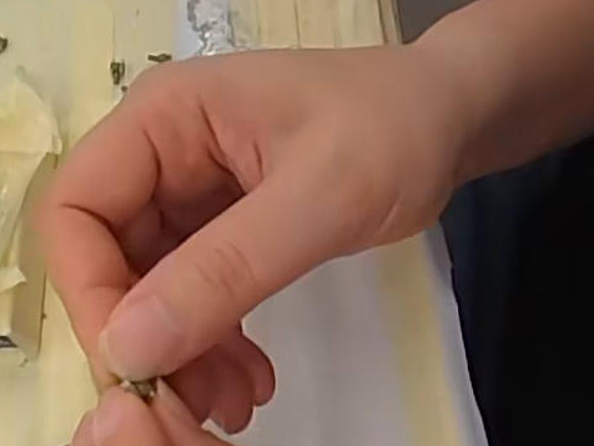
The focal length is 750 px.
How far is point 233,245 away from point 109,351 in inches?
1.27

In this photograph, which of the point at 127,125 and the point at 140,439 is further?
the point at 127,125

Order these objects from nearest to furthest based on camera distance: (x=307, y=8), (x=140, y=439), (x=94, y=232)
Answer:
(x=140, y=439)
(x=94, y=232)
(x=307, y=8)

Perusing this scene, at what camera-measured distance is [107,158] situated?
167 millimetres

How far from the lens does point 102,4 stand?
0.279 metres

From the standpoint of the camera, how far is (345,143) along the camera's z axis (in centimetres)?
16.7

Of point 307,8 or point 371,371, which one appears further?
point 307,8

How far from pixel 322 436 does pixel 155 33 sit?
0.494 ft

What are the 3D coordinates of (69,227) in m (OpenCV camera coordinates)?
(-0.050, 0.001, 0.162)

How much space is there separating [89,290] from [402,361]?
0.116m

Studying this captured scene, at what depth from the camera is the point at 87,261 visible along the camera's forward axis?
16.0cm

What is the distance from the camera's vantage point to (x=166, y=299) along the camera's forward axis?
154 millimetres

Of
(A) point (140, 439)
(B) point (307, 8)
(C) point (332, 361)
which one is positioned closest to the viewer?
(A) point (140, 439)

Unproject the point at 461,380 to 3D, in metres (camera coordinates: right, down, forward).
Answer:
(0.048, 0.046, 0.246)

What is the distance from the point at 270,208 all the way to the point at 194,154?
1.20 inches

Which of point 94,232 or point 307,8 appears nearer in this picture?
point 94,232

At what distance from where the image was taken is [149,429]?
0.471 ft

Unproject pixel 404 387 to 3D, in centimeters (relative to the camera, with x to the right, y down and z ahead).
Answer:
(3.1, 4.8, 24.2)

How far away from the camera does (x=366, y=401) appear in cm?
23.9

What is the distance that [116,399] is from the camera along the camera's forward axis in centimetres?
15.0

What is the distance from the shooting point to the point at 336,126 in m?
0.169

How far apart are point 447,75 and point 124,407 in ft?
0.364

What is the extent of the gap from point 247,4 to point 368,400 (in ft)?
0.481
